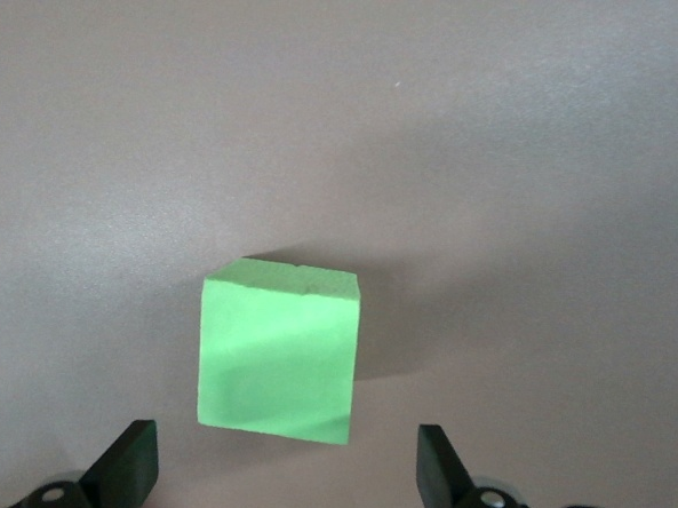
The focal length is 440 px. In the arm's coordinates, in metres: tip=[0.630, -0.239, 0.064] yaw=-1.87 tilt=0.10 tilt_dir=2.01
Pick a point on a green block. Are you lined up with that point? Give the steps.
Green block: at (278, 364)
Spot straight below the gripper: (291, 433)
Offset right in the picture ~ -0.003 m
Offset up in the picture ~ 0.028 m
Picture right, in the arm's axes = (cos(yaw), sin(yaw)) = (cos(-1.87), sin(-1.87)) = (-0.295, -0.956)
Picture up, in the arm's axes = (-sin(yaw), cos(yaw)) = (0.956, -0.295)
Move = offset right * picture right + offset up * picture up = -0.003 * (-0.295, -0.956) + 0.028 * (0.956, -0.295) = (0.028, -0.005) m
New position = tip + move = (0.630, -0.239) + (0.028, -0.005) = (0.658, -0.244) m
Distance to move = sqrt(0.028**2 + (-0.005)**2) = 0.028 m
Lined up (within 0.02 m)? 0.028 >= 0.02, so no
